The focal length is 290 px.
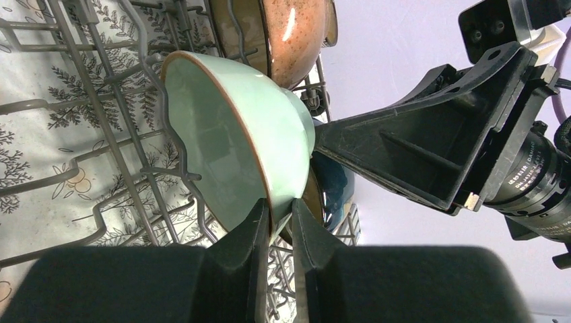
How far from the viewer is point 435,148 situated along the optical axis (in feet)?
0.55

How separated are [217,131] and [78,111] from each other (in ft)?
0.26

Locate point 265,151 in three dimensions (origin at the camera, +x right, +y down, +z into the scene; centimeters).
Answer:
(-0.9, -0.6, 12.3)

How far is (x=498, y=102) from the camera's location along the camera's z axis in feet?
0.51

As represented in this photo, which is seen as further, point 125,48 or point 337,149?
point 125,48

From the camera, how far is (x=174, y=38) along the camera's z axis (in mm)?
228

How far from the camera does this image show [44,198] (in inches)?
5.71

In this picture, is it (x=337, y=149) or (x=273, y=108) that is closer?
(x=273, y=108)

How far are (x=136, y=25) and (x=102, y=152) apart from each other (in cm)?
9.4

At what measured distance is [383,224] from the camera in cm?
74.5

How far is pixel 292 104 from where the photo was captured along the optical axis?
0.15 meters

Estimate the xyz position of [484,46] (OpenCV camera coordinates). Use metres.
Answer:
(0.144, -0.086, 0.209)

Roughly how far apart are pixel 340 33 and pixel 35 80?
0.60 m

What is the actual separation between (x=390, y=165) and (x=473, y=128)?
0.165 feet

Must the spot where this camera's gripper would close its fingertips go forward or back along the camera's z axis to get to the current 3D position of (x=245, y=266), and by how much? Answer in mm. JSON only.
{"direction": "back", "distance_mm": 89}

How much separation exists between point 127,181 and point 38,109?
2.27 inches

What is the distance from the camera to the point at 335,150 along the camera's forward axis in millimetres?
160

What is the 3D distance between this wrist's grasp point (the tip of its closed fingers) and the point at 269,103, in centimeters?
5.0

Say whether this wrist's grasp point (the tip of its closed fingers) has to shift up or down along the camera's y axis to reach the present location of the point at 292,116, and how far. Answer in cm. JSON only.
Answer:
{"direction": "up", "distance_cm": 4.2}

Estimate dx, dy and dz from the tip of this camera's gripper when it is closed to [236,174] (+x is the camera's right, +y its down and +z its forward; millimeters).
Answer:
(-33, -12, 51)

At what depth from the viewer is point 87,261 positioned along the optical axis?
33 millimetres

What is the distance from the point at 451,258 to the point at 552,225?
23.1 cm

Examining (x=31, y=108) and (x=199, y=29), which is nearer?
(x=31, y=108)

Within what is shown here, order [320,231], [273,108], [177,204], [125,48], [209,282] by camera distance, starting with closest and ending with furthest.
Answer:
[209,282], [320,231], [273,108], [125,48], [177,204]

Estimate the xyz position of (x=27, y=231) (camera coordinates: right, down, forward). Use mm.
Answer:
(-124, 32, 137)

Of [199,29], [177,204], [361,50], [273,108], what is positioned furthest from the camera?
[361,50]

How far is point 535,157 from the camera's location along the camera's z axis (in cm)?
17.6
